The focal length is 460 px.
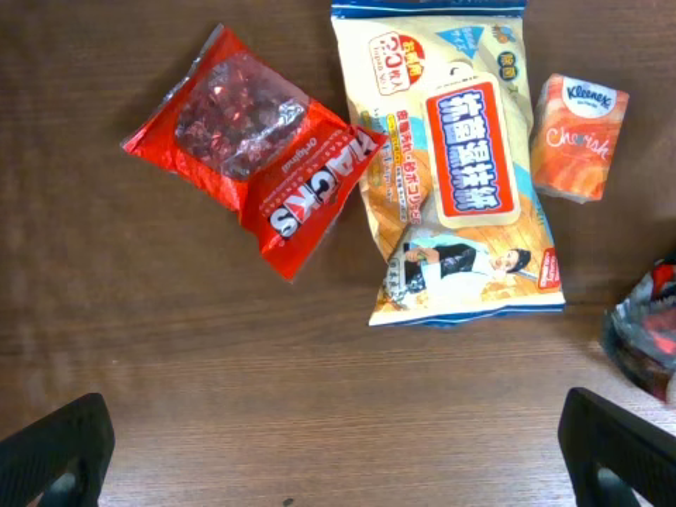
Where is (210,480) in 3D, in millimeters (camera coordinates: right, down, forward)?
(-94, 169, 337)

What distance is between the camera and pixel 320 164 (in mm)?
298

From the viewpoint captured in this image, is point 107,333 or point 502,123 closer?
point 502,123

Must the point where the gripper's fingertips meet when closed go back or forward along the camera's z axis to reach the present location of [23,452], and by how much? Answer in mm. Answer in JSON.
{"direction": "back", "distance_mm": 25}

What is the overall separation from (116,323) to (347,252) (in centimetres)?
17.9

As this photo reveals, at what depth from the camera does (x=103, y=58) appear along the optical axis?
0.337 m

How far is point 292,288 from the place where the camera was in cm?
33.4

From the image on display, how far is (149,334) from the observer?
0.337m

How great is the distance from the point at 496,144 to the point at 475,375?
0.163m

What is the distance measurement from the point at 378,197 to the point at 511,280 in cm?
10.0

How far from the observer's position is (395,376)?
1.092ft

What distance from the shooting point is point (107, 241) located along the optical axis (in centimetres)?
33.8

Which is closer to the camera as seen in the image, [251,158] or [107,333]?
[251,158]

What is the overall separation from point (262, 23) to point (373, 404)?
0.954 feet

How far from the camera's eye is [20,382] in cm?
34.0

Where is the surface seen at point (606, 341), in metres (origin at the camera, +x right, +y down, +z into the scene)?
(0.192, 0.063, 0.325)

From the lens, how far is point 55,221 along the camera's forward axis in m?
0.339

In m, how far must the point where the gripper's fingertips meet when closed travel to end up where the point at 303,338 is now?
0.242

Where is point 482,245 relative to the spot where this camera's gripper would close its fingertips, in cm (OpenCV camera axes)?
(9.0, -3.9, 18.7)

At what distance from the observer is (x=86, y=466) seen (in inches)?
3.38

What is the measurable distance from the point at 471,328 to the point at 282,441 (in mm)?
161

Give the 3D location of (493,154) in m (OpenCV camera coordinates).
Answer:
(0.098, -0.062, 0.287)

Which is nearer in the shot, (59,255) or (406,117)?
(406,117)

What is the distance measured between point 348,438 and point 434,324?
0.360 feet

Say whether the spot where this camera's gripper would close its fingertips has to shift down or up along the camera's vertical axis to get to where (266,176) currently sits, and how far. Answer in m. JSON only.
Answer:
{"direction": "up", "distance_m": 0.086}
